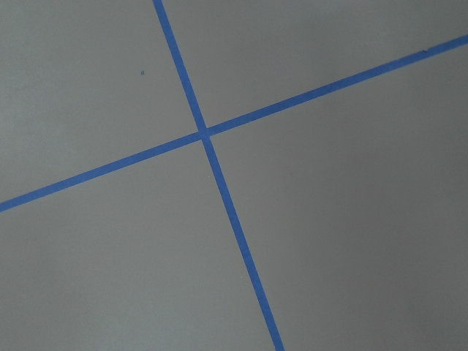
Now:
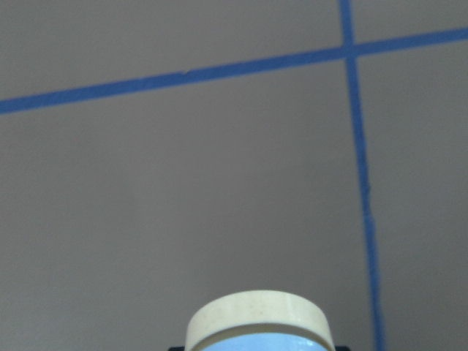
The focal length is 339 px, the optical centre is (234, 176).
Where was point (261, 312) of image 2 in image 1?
out of view
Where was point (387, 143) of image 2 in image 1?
out of view
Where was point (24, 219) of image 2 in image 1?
[341, 152]
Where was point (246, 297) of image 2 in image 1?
out of view
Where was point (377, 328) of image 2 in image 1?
out of view
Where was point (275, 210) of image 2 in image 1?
out of view
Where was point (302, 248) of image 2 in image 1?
out of view
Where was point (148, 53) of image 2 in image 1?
[408, 24]
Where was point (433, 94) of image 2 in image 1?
out of view
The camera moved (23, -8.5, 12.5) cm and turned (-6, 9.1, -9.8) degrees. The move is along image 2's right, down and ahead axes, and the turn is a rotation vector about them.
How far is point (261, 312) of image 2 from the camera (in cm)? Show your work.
In image 1: out of view, so can't triangulate
Depth ≈ 11.8 cm
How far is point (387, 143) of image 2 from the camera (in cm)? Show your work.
In image 1: out of view, so can't triangulate
Depth ≈ 29.8 cm
